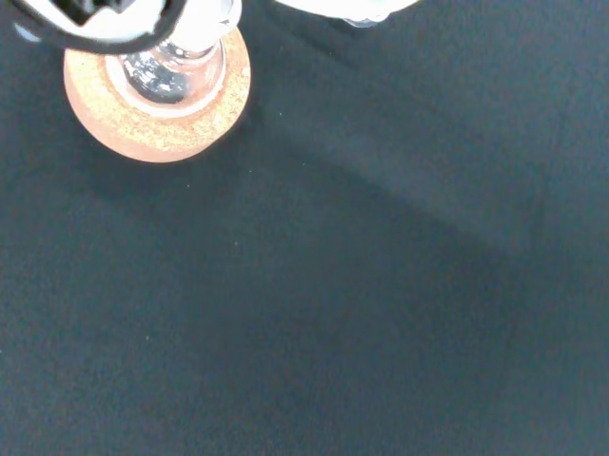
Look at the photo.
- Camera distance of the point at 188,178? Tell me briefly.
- Maybe 11.0 inches.
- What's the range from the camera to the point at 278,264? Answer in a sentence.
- The camera is 11.6 inches from the point at 278,264.
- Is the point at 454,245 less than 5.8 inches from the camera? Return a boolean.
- false
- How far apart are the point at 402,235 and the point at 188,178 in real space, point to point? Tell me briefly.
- approx 4.9 inches
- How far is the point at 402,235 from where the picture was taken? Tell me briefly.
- Around 12.9 inches.
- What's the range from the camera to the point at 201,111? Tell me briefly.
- Roughly 10.0 inches.
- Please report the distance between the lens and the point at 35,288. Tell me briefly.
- 9.8 inches from the camera.
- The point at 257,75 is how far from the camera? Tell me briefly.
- 11.7 inches, roughly.
